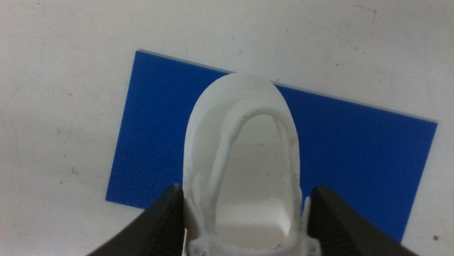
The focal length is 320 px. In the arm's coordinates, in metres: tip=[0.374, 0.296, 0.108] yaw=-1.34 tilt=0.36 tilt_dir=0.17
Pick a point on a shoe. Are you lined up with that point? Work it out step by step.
Shoe: at (245, 163)
Spot straight below the gripper: (238, 203)
Error right in the picture: about 0.004 m
Error up in the picture: about 0.017 m
Picture right, in the arm's axes = (cos(yaw), sin(yaw)) = (cos(-1.34), sin(-1.34)) = (0.229, -0.973)
Picture up, in the arm's axes = (-sin(yaw), cos(yaw)) = (0.973, 0.229)
Move = error right * picture right + error up * picture up = 0.004 * (0.229, -0.973) + 0.017 * (0.973, 0.229) = (0.017, 0.000) m
Target = tip + move = (0.374, 0.296) + (0.017, 0.000) = (0.391, 0.296) m
Distance to move = sqrt(0.017^2 + 0.000^2) = 0.017 m
Lined up (within 0.02 m)? 0.017 < 0.02, so yes
